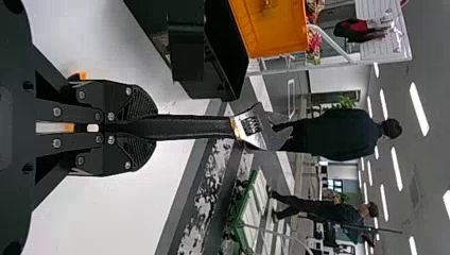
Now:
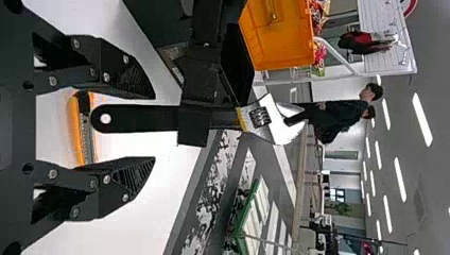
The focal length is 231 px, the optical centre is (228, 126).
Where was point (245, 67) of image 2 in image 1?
[239, 57]
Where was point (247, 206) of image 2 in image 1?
[246, 196]
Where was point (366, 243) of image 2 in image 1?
[363, 232]
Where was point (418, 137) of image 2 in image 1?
[415, 127]
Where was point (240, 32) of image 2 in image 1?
[233, 18]
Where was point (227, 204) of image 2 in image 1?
[226, 195]
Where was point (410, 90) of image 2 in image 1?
[407, 80]
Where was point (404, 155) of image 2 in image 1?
[400, 145]
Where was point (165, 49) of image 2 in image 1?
[158, 36]
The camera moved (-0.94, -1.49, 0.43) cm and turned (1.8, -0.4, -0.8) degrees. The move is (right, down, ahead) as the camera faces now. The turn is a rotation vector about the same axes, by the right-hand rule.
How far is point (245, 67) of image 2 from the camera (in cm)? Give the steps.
In image 1: (239, 57)
Lens distortion: small
Corrected for the turn = (239, 57) rotated by (-1.8, 0.4, 0.8) degrees = (241, 65)
Parallax in x = 241 - 245 = -4 px, too small to triangulate
Estimated depth: about 68.9 cm
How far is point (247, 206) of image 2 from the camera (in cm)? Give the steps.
In image 1: (246, 196)
Lens distortion: small
Corrected for the turn = (246, 196) rotated by (-1.8, 0.4, 0.8) degrees = (247, 204)
Parallax in y = 204 - 206 = -2 px, too small to triangulate
Estimated depth: about 250.0 cm
